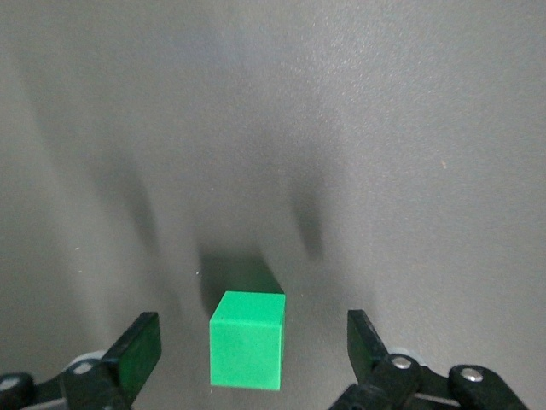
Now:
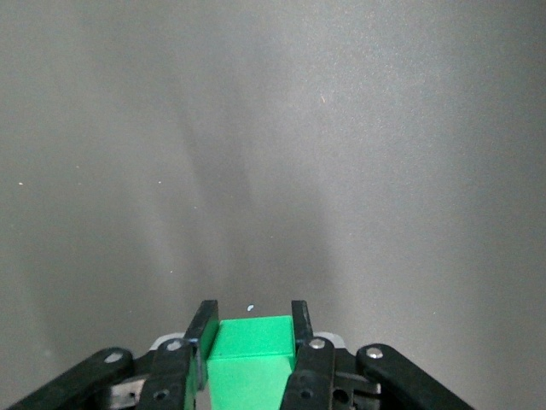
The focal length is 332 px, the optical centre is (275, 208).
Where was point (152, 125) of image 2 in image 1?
[188, 195]
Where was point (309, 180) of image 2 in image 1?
[416, 276]
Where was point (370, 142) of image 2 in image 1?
[508, 226]
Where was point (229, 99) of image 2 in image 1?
[305, 160]
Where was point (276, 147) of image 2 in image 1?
[372, 230]
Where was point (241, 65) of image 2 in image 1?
[325, 112]
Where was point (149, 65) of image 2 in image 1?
[185, 108]
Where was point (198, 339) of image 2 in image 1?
on the gripper
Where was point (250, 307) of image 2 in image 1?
out of view
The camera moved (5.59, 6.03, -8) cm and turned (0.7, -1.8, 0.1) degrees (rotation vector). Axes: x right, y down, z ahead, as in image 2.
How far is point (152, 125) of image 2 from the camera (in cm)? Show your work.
In image 1: (188, 195)
Lens distortion: small
Without the rotation = (188, 195) rotated by (-0.7, 1.8, -0.1) degrees = (199, 199)
Shift in y = 199 - 125 = 74 px
Pixels from centre = 199 - 208 = -9 px
Depth = (focal length * move down - pixels from centre * move ahead) / shift = (332 * 6.03 - (-9) * (-8)) / 74 = (2001.96 - 72) / 74 = 1929.96 / 74 = 26.1 cm
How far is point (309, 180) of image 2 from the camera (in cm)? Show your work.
In image 1: (416, 276)
Lens distortion: small
Without the rotation = (416, 276) rotated by (-0.7, 1.8, -0.1) degrees = (429, 281)
Shift in x = 429 - 309 = 120 px
Pixels from centre = 429 - 275 = 154 px
Depth = (focal length * move right - pixels from centre * move ahead) / shift = (332 * 5.59 - 154 * (-8)) / 120 = (1855.88 - (-1232)) / 120 = 3087.88 / 120 = 25.7 cm
